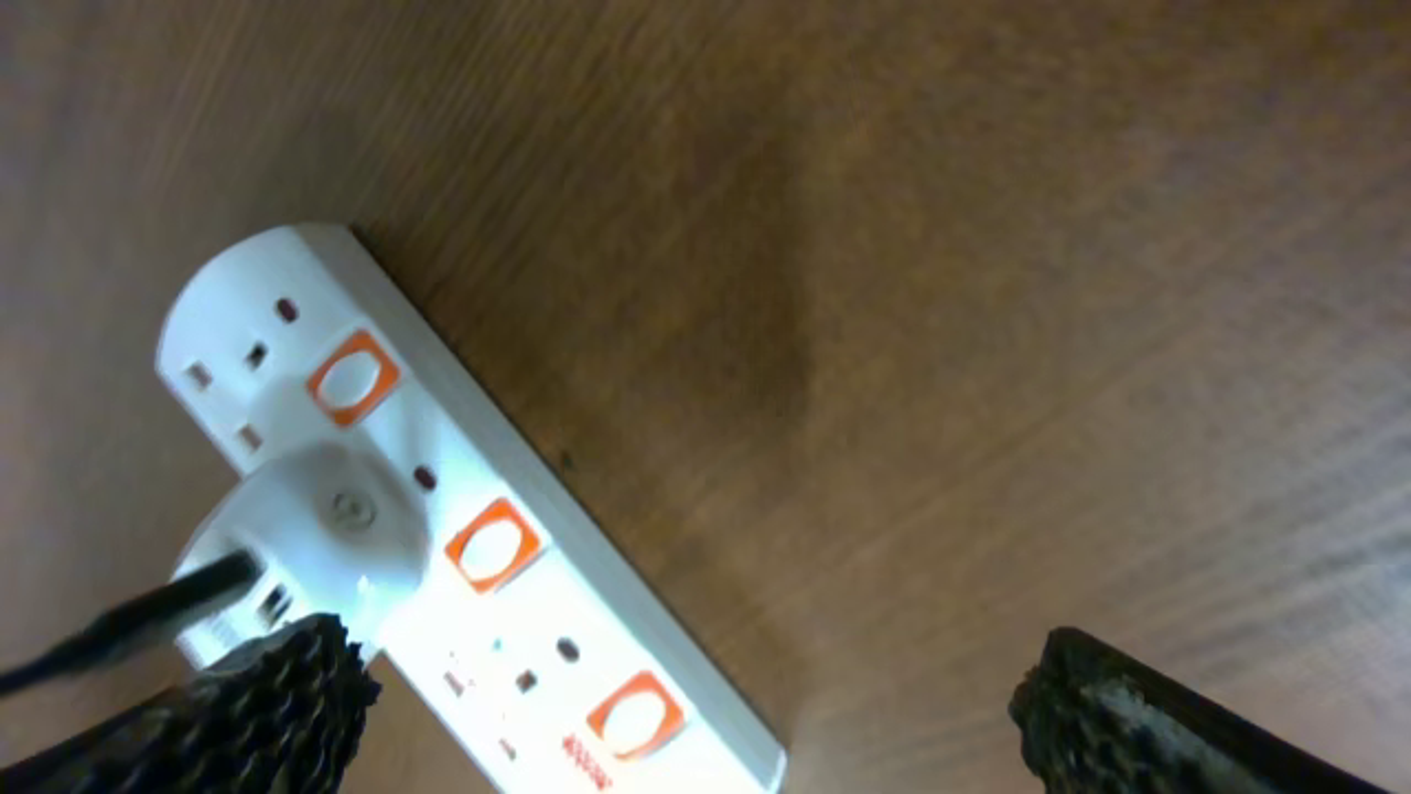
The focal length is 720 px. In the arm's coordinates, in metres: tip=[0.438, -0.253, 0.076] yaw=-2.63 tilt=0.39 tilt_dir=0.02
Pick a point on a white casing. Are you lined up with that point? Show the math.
White casing: at (464, 638)
Going straight down, the gripper lands at: (817, 467)
Gap right in the picture ≈ -0.084 m
Gap up in the picture ≈ -0.049 m
Picture right, in the arm's axes = (cos(yaw), sin(yaw)) = (cos(-2.63), sin(-2.63)) = (-0.872, -0.490)
Picture up, in the arm's axes = (-sin(yaw), cos(yaw)) = (0.490, -0.872)
Move = gap right × picture right + gap up × picture up = -0.084 × (-0.872, -0.490) + (-0.049) × (0.490, -0.872) = (0.049, 0.084) m
New position = tip + move = (0.438, -0.253) + (0.049, 0.084) = (0.487, -0.169) m
Distance to move = √(0.049² + 0.084²) = 0.097 m
Lined up (within 0.02 m)? 0.097 ≥ 0.02, so no
